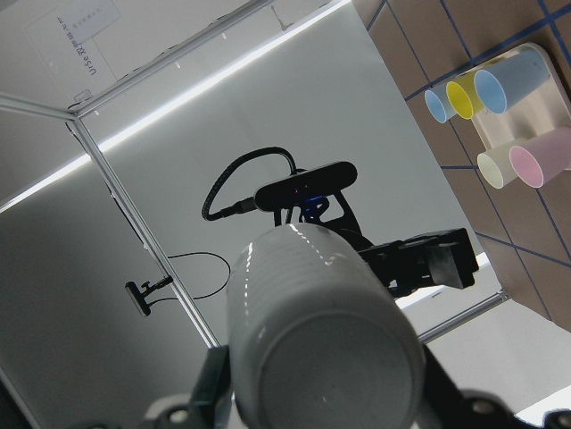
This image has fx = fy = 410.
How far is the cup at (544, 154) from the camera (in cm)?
62.9
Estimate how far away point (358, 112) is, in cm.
250.4
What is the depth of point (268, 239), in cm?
17.7
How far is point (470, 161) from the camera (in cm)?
106.1
